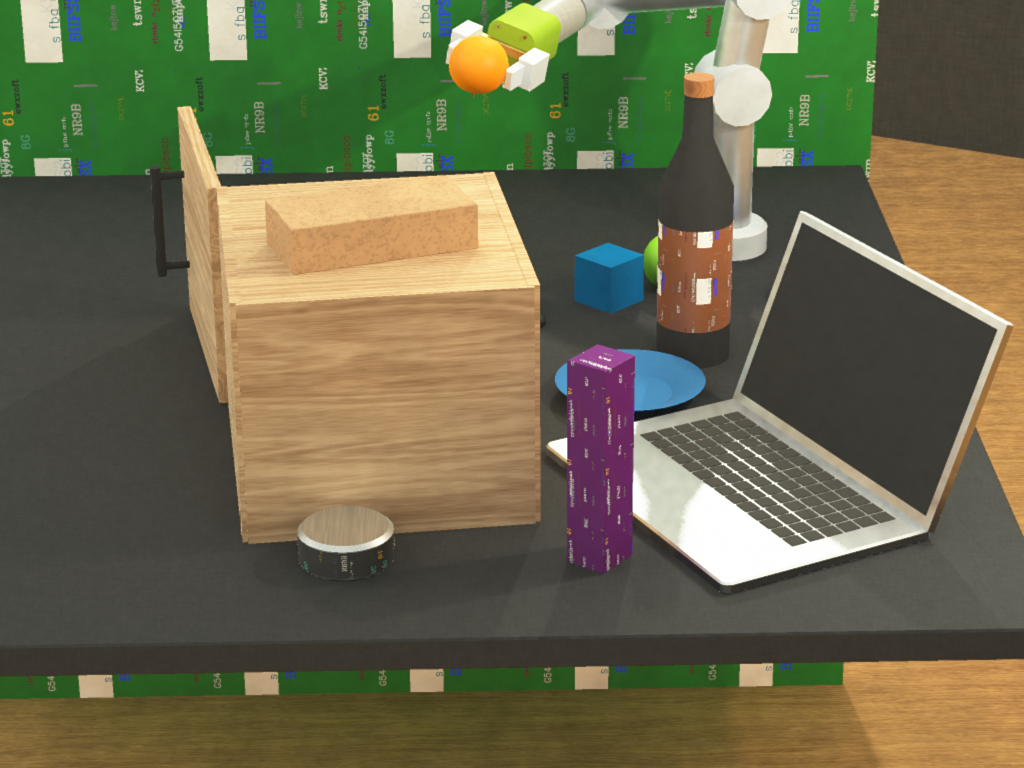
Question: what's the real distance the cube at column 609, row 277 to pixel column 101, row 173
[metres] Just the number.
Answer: 0.77

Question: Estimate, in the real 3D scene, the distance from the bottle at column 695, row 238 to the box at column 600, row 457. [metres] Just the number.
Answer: 0.46

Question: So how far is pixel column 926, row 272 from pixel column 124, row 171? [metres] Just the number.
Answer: 2.13

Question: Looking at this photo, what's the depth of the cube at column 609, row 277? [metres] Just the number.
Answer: 2.80

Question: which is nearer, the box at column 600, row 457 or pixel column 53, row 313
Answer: box at column 600, row 457

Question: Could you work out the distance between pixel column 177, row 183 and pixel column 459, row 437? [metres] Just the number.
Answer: 1.00

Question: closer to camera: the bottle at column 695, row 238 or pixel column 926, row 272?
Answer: bottle at column 695, row 238

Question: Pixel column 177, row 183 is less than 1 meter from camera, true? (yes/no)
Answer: no

